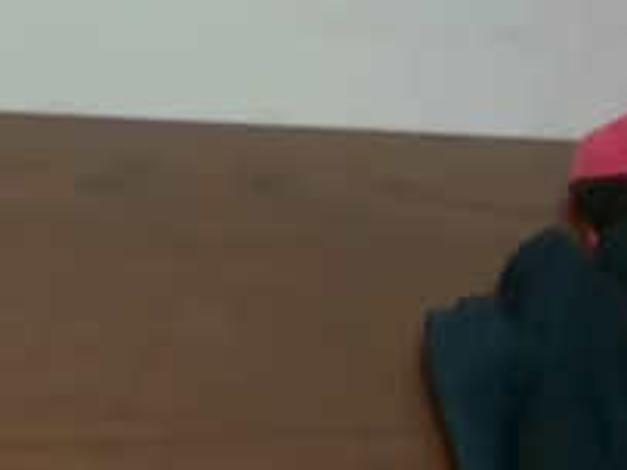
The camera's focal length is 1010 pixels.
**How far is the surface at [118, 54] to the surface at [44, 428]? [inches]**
12 in

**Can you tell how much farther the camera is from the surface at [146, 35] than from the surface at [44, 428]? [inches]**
9 in

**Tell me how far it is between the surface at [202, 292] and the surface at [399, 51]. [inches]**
9 in

